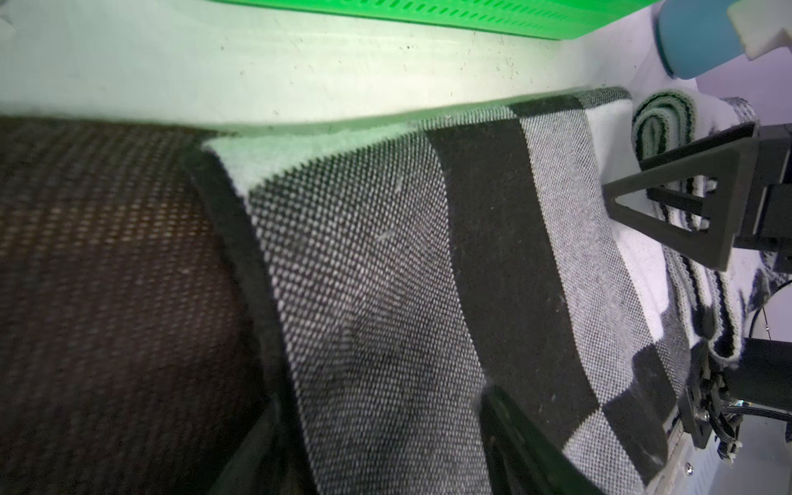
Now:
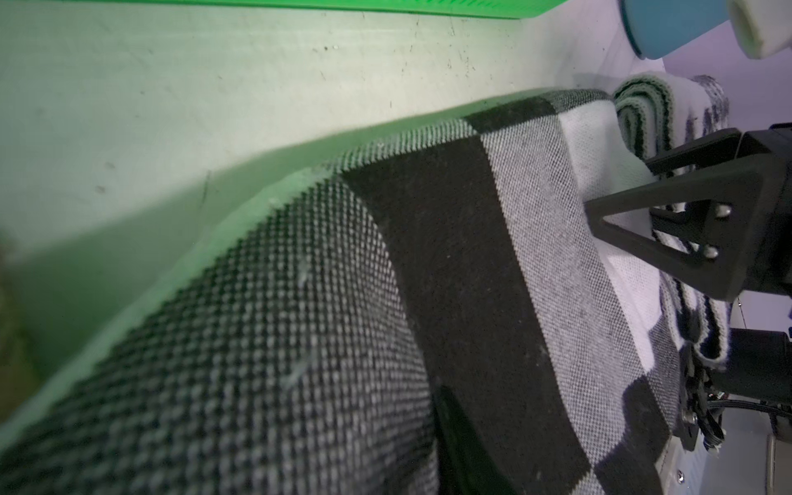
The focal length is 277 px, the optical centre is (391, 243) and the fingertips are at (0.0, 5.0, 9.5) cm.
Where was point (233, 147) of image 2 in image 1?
[345, 110]
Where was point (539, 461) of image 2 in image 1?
[554, 387]
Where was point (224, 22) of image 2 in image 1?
[345, 26]
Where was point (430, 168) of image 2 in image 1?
[481, 138]
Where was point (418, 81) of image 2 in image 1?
[472, 78]
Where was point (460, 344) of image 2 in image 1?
[497, 277]
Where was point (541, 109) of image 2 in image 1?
[570, 103]
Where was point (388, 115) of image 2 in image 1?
[449, 101]
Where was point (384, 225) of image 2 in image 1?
[447, 172]
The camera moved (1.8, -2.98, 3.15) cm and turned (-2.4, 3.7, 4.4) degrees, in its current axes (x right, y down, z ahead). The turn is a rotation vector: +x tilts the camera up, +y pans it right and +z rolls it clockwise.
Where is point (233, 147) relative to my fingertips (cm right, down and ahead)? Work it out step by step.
Match in image 1: (345, 110)
Lens distortion: small
With the camera's turn undone = (345, 110) rotated by (2.4, -3.7, -4.4) degrees = (314, 98)
Parallax in x = 314 - 233 = 81 px
Pixels from centre = 314 - 391 = -77 px
Depth = (focal length * move right - pixels from centre * move ahead) / parallax = (277 * 1.8 - (-77) * 3.15) / 81 = (498.6 - (-242.55)) / 81 = 741.15 / 81 = 9.2 cm
Right of the camera: about -5.2 cm
Down from the camera: about -3.0 cm
From the fingertips = (right, down, depth) - fingertips = (-5.2, -3.0, 9.2) - (0.0, 5.0, 9.5) = (-5.2, -8.0, -0.3) cm
Between the fingers? no
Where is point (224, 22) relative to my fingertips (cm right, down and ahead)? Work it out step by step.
Match in image 1: (345, 26)
Lens distortion: small
With the camera's turn undone = (345, 26) rotated by (2.4, -3.7, -4.4) degrees = (307, 8)
Parallax in x = 307 - 224 = 83 px
Pixels from centre = 307 - 391 = -84 px
Depth = (focal length * move right - pixels from centre * move ahead) / parallax = (277 * 1.8 - (-84) * 3.15) / 83 = (498.6 - (-264.6)) / 83 = 763.2 / 83 = 9.2 cm
Right of the camera: about -5.6 cm
Down from the camera: about -6.9 cm
From the fingertips = (right, down, depth) - fingertips = (-5.6, -6.9, 9.2) - (0.0, 5.0, 9.5) = (-5.6, -11.9, -0.3) cm
Between the fingers? no
